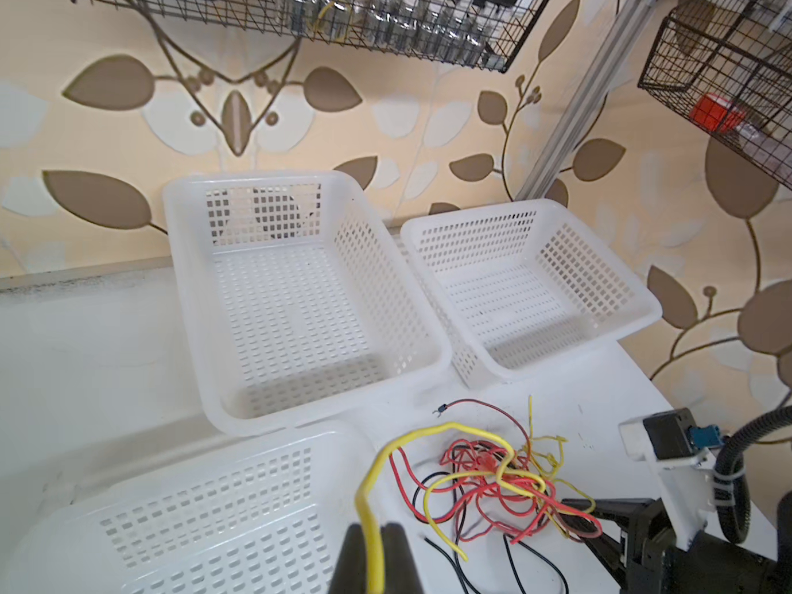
Prompt: Is the breadth of the basket at (314,326) smaller than 10 centimetres? Reply YES or NO.
Response: NO.

Prompt: How far away does the basket at (314,326) sit from the point where this was shot in centimeters?
Response: 53.0 centimetres.

